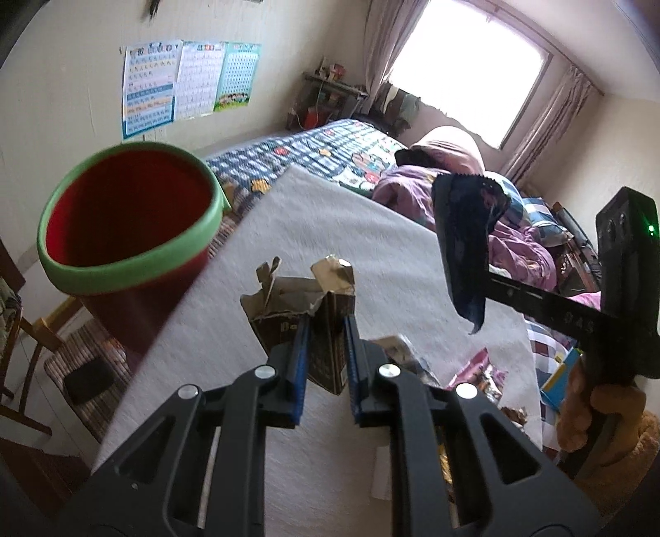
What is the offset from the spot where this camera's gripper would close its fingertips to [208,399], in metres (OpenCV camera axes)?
(-0.038, 0.009, -0.065)

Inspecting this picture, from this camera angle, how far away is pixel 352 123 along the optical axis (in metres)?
1.973

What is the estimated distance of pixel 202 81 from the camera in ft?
4.109

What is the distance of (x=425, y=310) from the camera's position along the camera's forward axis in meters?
0.315

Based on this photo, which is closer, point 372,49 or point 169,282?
point 169,282

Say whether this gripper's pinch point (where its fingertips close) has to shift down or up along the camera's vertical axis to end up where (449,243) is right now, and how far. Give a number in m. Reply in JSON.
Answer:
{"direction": "up", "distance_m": 0.047}

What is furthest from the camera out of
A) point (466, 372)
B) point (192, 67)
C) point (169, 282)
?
point (192, 67)

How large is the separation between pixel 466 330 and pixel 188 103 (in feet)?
6.246

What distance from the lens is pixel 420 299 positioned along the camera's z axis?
325mm

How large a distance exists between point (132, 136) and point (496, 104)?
3.189m

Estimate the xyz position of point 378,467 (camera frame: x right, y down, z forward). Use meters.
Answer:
(0.043, 0.181, 0.165)

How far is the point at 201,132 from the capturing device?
5.254 ft

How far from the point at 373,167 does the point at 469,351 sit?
52.76 inches

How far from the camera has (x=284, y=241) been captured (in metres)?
0.307

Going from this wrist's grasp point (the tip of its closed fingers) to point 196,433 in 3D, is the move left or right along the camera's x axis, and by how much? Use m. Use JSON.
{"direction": "left", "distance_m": 0.036}

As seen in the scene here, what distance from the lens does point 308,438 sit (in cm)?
17.1

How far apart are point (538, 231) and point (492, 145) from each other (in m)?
1.437

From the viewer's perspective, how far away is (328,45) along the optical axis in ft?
6.925

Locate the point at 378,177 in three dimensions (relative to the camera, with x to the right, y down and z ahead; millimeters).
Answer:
(278, -465, 1360)

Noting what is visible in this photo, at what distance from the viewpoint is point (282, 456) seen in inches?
6.04

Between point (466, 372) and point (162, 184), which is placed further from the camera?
point (162, 184)

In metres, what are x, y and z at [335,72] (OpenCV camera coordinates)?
(0.082, -2.172, 2.348)

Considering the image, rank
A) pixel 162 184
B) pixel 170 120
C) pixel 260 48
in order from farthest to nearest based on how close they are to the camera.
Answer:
1. pixel 260 48
2. pixel 170 120
3. pixel 162 184

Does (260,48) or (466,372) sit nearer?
(466,372)

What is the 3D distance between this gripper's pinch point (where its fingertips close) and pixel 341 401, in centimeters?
11.6

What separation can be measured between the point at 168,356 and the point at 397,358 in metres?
0.199

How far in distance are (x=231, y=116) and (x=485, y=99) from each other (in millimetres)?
2522
